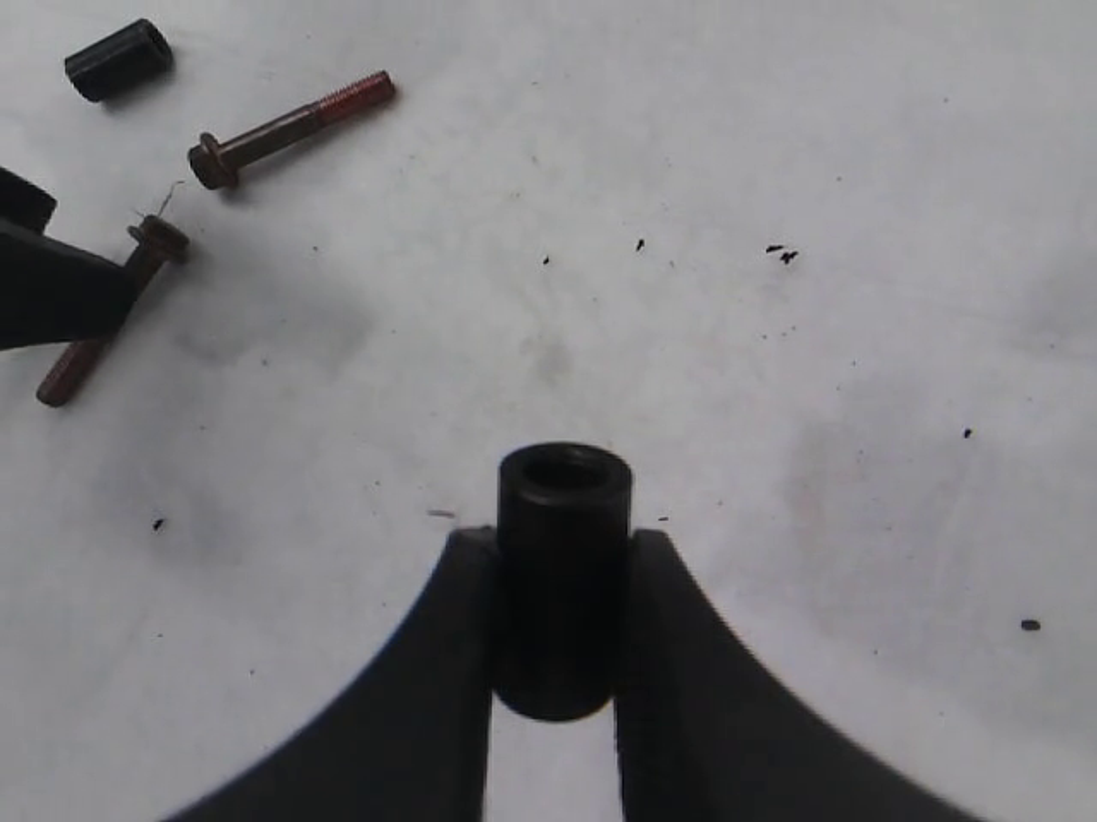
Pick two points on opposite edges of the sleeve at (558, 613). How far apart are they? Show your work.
Actual size ≈ 3.7 cm
Edges: (554, 720), (567, 441)
Size in pixels = √((567 − 554)² + (720 − 441)²) = 279 px
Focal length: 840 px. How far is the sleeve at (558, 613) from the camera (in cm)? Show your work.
Depth = focal length × actual size ÷ size in pixels = 840 × 3.7 ÷ 279 = 11.1 cm
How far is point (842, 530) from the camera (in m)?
0.23
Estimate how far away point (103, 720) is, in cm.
25.2
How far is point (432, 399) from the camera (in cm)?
25.6
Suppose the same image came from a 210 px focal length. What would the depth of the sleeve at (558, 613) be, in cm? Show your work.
Depth = focal length × actual size ÷ size in pixels = 210 × 3.7 ÷ 279 = 2.8 cm
